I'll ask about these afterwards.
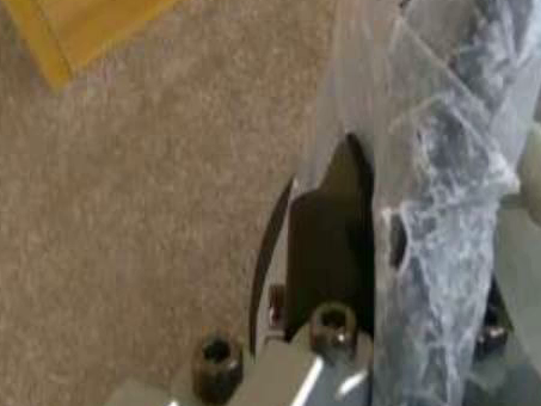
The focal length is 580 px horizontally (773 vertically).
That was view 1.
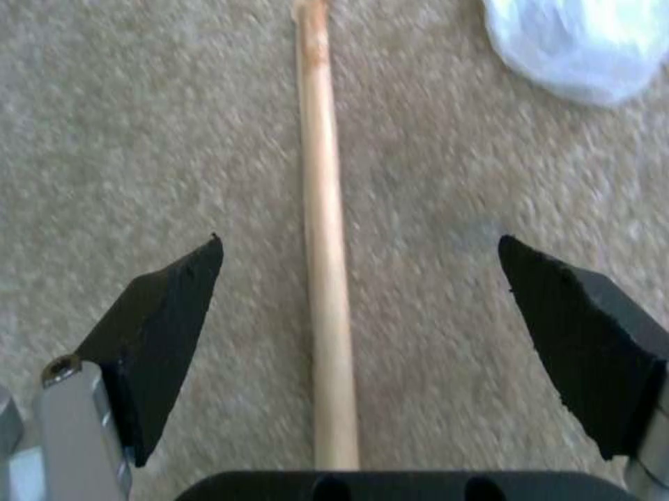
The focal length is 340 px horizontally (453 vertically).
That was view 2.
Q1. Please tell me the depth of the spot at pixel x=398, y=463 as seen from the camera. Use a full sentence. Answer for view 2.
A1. The photo places the spot at pixel x=398, y=463 at a depth of 13.6 centimeters.

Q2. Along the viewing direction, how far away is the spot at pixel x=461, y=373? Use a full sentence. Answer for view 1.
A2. The camera sees the spot at pixel x=461, y=373 at a depth of 9.6 centimeters.

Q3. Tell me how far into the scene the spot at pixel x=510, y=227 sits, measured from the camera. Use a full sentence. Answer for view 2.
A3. The spot at pixel x=510, y=227 appears at a camera distance of 15.1 centimeters.

